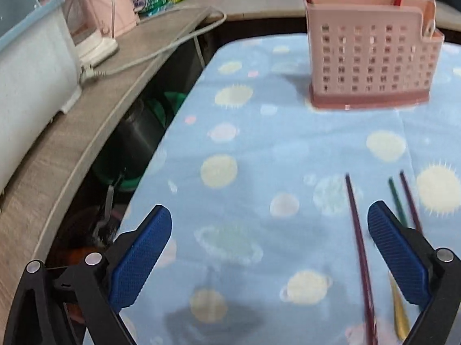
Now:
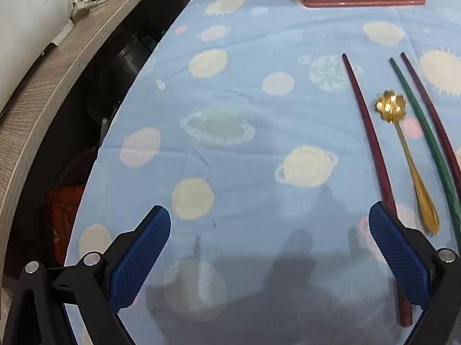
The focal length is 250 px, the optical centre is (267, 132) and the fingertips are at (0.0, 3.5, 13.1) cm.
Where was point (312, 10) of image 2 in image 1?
[319, 114]
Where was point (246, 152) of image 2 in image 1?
[255, 271]
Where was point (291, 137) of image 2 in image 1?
[294, 261]
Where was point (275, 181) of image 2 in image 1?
[280, 299]
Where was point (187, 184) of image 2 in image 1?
[203, 293]
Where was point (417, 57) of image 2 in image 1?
[415, 175]
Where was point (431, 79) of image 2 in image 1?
[424, 199]
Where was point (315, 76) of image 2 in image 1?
[318, 199]
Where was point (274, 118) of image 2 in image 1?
[280, 241]
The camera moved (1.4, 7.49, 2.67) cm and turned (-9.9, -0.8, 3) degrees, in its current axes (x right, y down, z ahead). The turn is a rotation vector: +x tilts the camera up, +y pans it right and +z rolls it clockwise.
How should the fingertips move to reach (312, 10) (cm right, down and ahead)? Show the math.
Match in image 1: (319, 114)
Lens distortion: too large to triangulate
Depth by eye ≈ 29.7 cm
Right of the camera ≈ 5.8 cm
Down from the camera ≈ -16.1 cm
From the fingertips = (right, down, depth) - fingertips = (5.8, -16.1, 29.7) - (0.0, 3.5, 13.1) = (5.8, -19.6, 16.6) cm
Between the fingers? no
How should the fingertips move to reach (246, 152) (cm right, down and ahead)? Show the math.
Match in image 1: (255, 271)
Lens distortion: too large to triangulate
Depth by eye ≈ 19.4 cm
Right of the camera = (x - centre x) · depth / focal length = (246 - 267) · 19.4 / 250 = -1.6 cm
Down from the camera = (y - centre y) · depth / focal length = (152 - 132) · 19.4 / 250 = 1.6 cm
From the fingertips = (right, down, depth) - fingertips = (-1.6, 1.6, 19.4) - (0.0, 3.5, 13.1) = (-1.6, -1.9, 6.3) cm
Between the fingers? no
